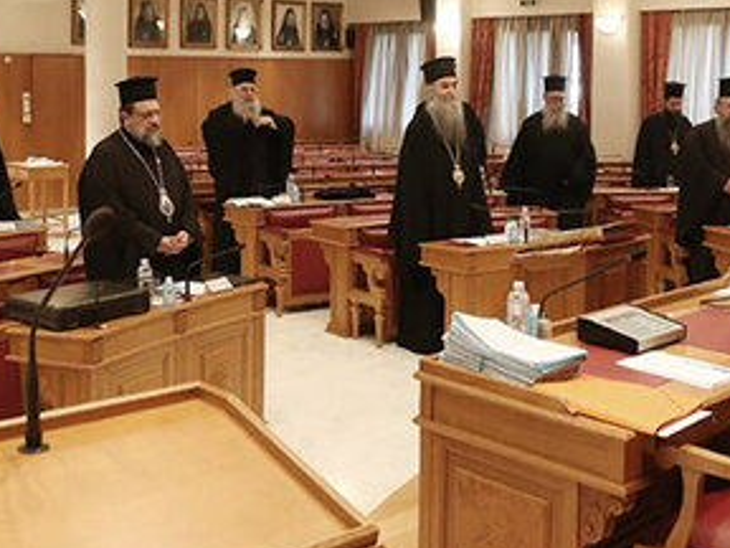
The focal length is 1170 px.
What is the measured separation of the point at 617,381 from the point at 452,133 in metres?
5.00

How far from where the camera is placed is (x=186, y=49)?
16.9 metres

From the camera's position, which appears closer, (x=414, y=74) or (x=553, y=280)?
(x=553, y=280)

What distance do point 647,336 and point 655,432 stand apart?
36.0 inches

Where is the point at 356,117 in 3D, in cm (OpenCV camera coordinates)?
(-16, -258, 1930)

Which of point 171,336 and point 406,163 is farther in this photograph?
point 406,163

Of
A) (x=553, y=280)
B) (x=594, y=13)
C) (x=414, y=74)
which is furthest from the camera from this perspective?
(x=414, y=74)

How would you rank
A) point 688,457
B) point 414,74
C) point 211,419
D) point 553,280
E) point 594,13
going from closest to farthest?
point 211,419 < point 688,457 < point 553,280 < point 594,13 < point 414,74

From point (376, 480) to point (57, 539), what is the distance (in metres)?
3.95

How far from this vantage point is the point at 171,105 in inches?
662

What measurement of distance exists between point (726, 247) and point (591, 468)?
19.3ft

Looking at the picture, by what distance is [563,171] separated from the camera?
10825 millimetres

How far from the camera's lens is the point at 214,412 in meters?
2.24

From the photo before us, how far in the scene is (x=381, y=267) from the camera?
8567 millimetres

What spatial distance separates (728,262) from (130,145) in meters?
4.67

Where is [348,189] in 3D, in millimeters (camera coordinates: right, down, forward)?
(-161, -779, 10686)

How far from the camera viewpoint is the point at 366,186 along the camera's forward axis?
11930mm

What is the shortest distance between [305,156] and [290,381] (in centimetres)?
899

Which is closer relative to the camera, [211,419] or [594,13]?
[211,419]

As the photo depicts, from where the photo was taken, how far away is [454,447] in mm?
3614

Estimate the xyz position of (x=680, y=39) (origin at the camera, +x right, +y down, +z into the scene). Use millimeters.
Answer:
(3925, -2942, 14951)

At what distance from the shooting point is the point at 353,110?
63.3ft

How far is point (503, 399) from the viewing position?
11.3 ft
